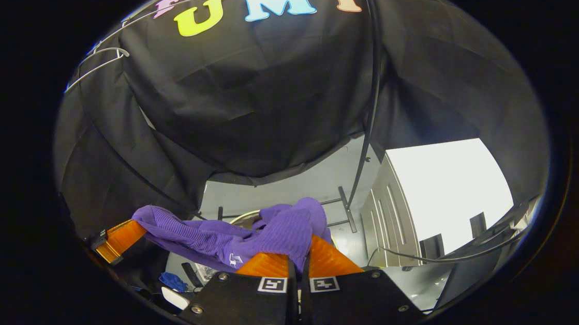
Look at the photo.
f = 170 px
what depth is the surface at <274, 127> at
890 mm, roughly.
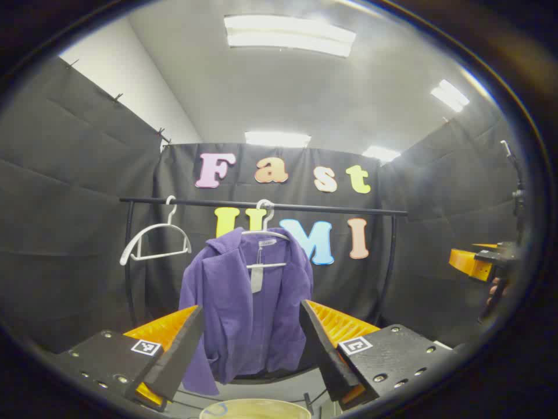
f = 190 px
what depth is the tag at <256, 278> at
498 mm, roughly.
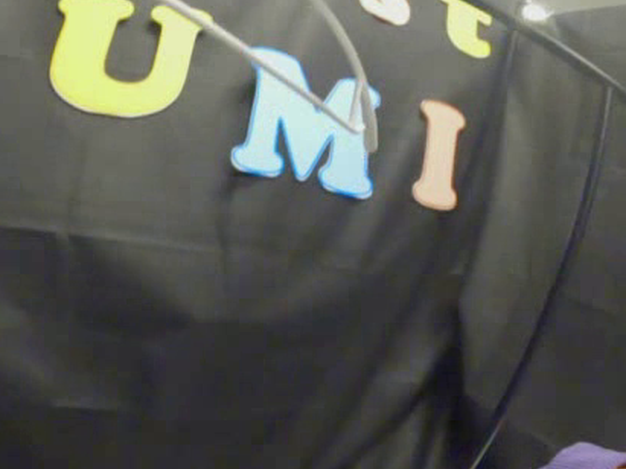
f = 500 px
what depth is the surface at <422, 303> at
1304 mm, roughly.
